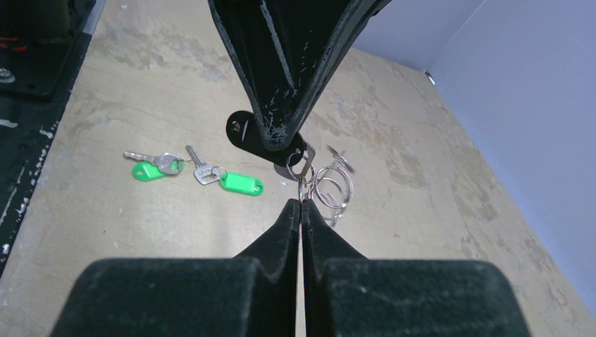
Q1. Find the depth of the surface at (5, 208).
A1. about 22.4 cm

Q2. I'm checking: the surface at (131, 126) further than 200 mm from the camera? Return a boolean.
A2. true

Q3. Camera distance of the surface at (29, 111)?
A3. about 27.7 cm

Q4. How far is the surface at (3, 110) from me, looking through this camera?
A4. about 26.8 cm

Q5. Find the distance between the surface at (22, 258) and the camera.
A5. about 21.3 cm

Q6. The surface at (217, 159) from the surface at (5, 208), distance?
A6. about 17.6 cm

